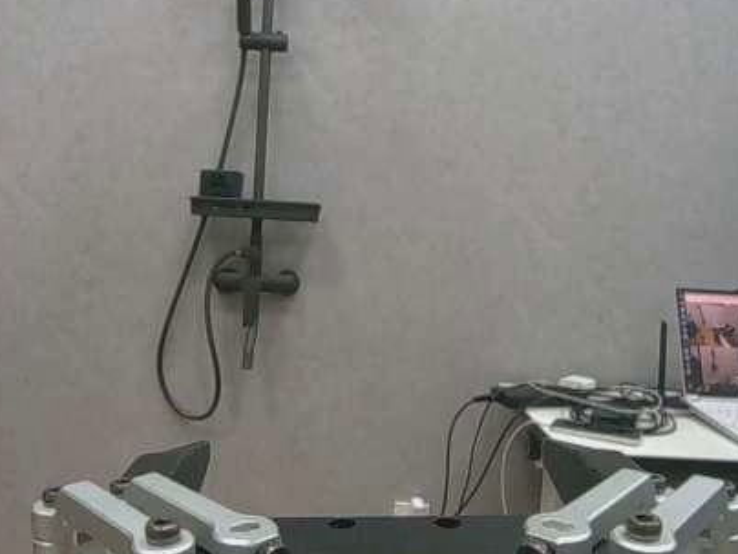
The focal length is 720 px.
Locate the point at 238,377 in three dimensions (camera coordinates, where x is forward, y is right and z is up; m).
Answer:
(1.685, -0.309, -0.237)

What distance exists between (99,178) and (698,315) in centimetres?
135.4

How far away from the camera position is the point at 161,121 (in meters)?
1.632

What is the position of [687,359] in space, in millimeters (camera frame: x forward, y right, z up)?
(1508, 659, -170)

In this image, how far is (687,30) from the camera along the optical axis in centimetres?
167.7

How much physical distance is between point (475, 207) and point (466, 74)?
30.4 centimetres

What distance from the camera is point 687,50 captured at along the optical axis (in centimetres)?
168.0

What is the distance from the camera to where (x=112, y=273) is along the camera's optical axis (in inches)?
65.00

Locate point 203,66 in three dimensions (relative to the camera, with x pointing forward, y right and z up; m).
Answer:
(1.627, -0.377, 0.478)

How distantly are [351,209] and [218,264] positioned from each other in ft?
1.083

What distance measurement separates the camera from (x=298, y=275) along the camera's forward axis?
5.495 feet

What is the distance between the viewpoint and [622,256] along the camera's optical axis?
1.709m

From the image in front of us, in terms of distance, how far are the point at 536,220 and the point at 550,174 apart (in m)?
0.110

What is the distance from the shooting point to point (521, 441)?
1.600 meters

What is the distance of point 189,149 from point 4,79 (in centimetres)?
44.8

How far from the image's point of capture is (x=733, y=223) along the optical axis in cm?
171.7

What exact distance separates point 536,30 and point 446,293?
63.4cm

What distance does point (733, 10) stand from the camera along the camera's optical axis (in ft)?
5.508
